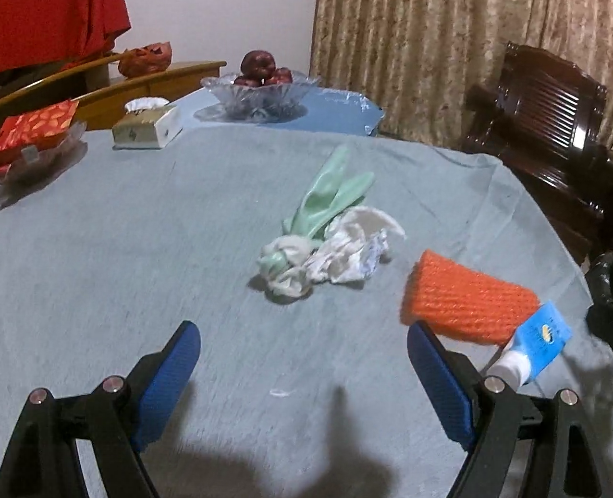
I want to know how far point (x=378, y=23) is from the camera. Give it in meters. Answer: Point (x=378, y=23) sits about 1.683 m away.
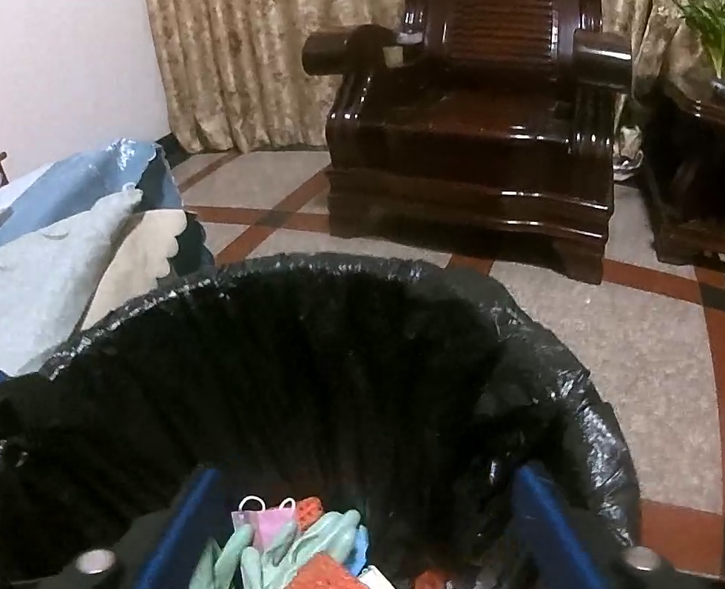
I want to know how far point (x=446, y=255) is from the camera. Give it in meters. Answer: Point (x=446, y=255) sits about 1.239 m away.
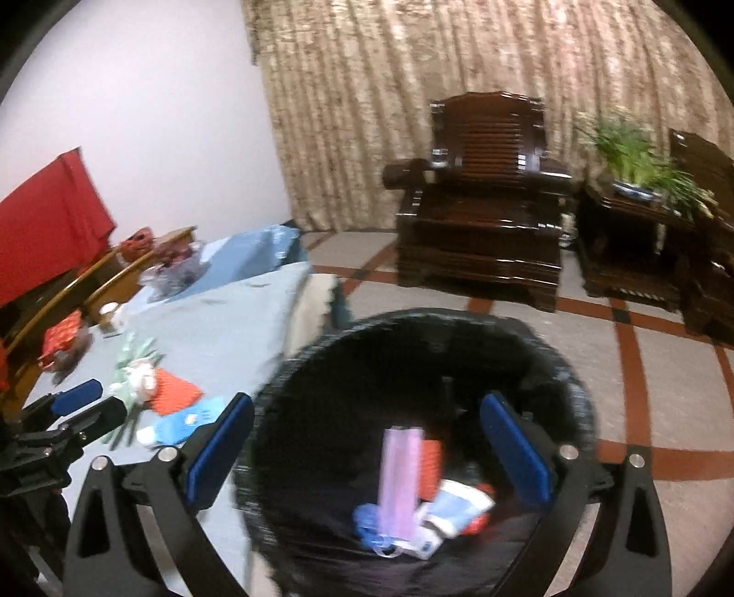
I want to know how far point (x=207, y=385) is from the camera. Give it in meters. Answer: Point (x=207, y=385) sits about 0.352 m away.
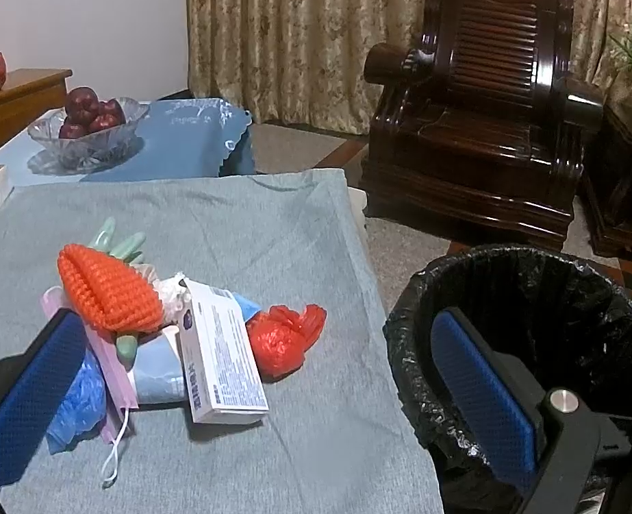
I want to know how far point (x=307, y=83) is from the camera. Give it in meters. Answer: Point (x=307, y=83) sits about 2.278 m away.
